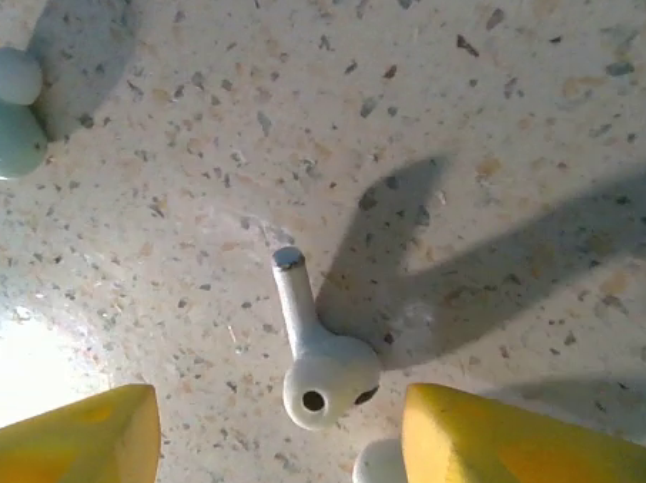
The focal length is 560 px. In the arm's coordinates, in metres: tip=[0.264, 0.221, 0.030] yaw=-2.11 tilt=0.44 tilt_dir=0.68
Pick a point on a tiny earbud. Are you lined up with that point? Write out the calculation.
Tiny earbud: at (334, 374)
Going straight down, the gripper lands at: (295, 388)
Offset right in the image ≈ 0.006 m
Offset up in the image ≈ 0.004 m
Image right, in the arm's axes = (cos(yaw), sin(yaw)) = (cos(-2.11), sin(-2.11)) = (-0.513, -0.858)
Image up, in the arm's axes = (-sin(yaw), cos(yaw)) = (0.858, -0.513)
Move = offset right * image right + offset up * image up = 0.006 * (-0.513, -0.858) + 0.004 * (0.858, -0.513) = (0.000, -0.007) m
Target = tip + move = (0.264, 0.221) + (0.000, -0.007) = (0.264, 0.214) m
Distance to move = sqrt(0.000^2 + (-0.007)^2) = 0.007 m
Lined up (within 0.02 m)? 0.007 < 0.02, so yes
